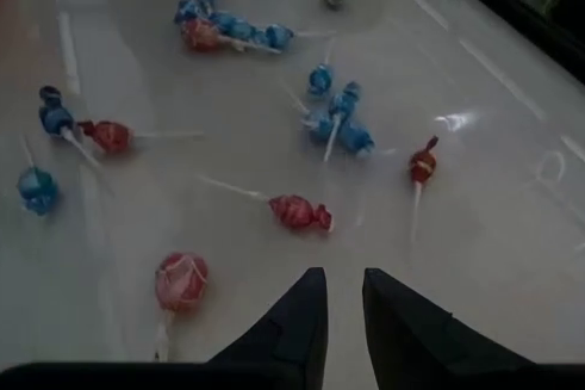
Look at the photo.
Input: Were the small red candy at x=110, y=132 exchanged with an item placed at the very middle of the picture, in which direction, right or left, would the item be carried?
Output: left
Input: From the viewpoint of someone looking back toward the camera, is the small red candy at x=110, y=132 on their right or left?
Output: right
